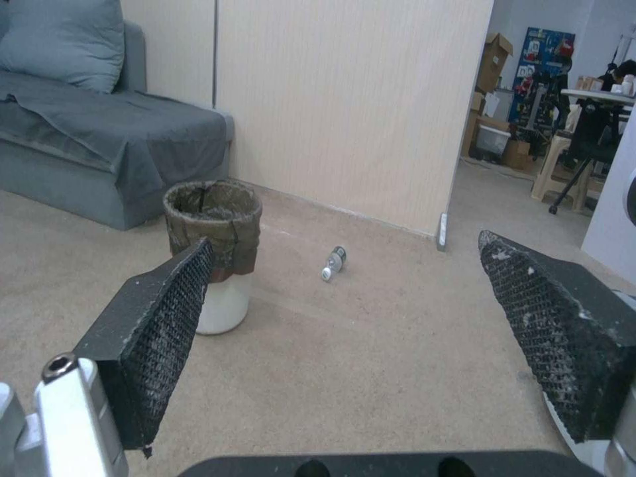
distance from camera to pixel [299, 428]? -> 66 cm
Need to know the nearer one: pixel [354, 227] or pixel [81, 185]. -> pixel [81, 185]
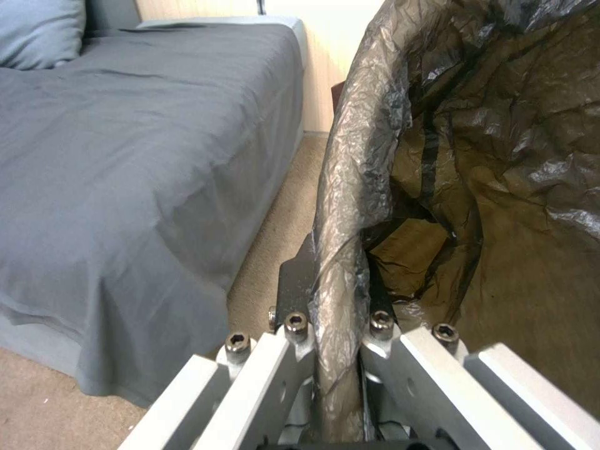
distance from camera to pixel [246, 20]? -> 80 cm
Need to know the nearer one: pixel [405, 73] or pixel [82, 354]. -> pixel [405, 73]
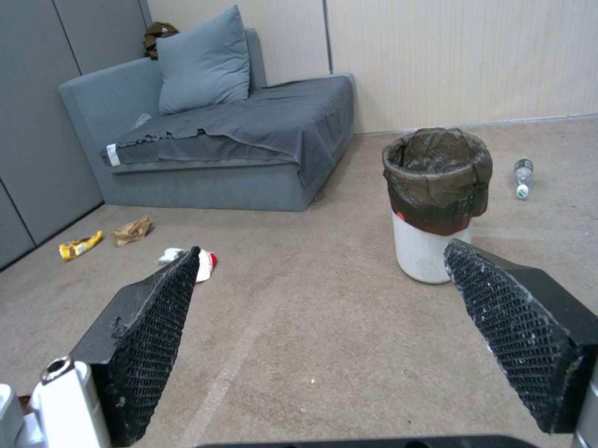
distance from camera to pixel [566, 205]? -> 94 cm
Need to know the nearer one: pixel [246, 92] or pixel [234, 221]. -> pixel [234, 221]
